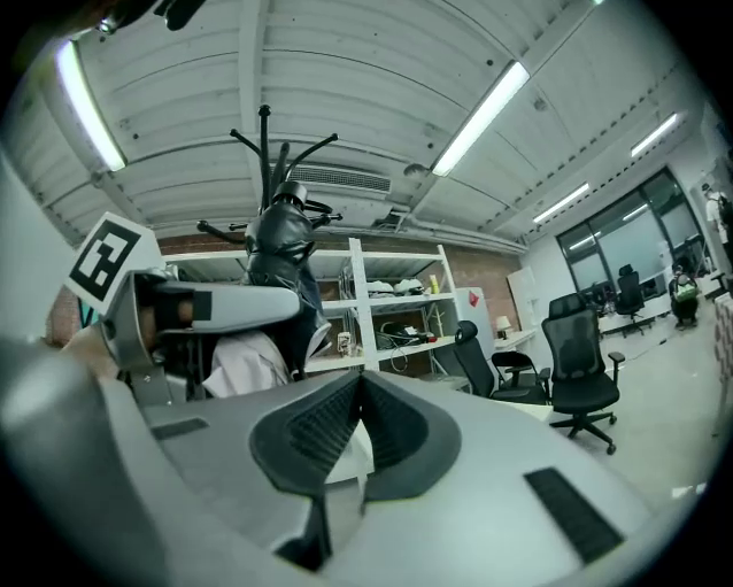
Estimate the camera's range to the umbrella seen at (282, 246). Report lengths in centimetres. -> Roughly 14.1 cm
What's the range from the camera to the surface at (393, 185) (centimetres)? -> Roughly 194.1 cm
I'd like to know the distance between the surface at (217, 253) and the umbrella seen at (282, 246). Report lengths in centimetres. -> Roughly 145.3 cm
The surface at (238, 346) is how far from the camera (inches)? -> Roughly 3.9 in
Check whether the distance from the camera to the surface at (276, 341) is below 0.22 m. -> Yes
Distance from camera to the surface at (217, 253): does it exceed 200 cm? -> No
